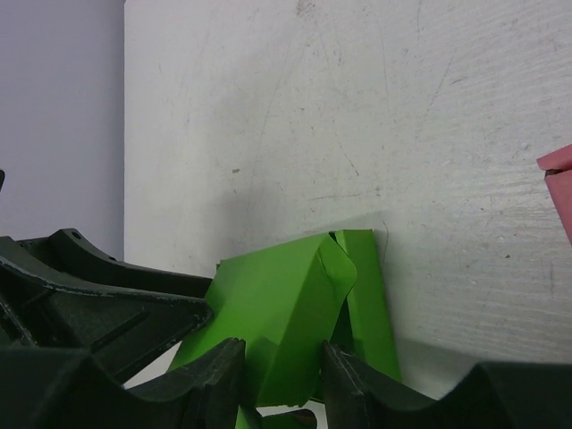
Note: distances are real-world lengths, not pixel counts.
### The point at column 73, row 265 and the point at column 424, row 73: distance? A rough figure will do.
24 cm

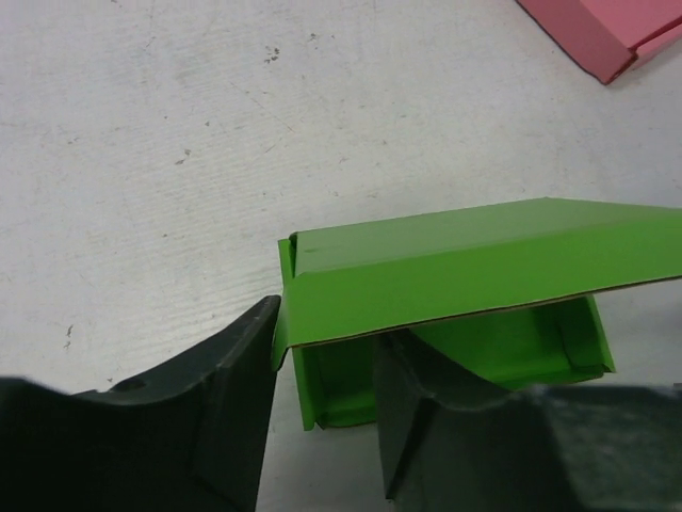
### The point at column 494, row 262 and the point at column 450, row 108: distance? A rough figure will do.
16 cm

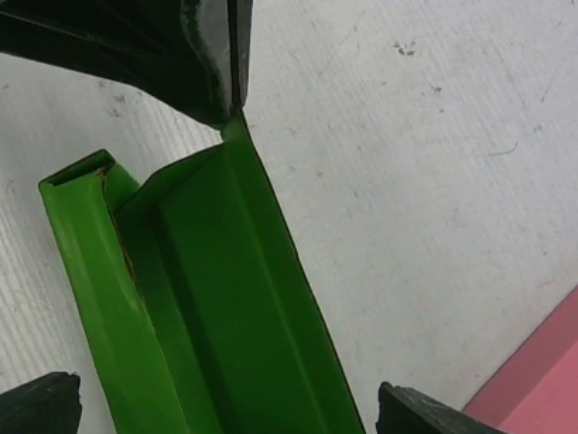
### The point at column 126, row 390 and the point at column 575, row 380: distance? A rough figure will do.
20 cm

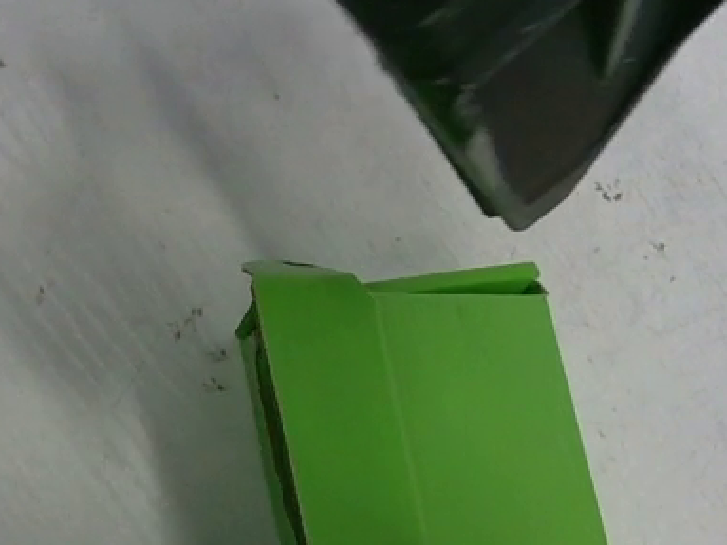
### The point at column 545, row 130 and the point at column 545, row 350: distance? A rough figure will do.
9 cm

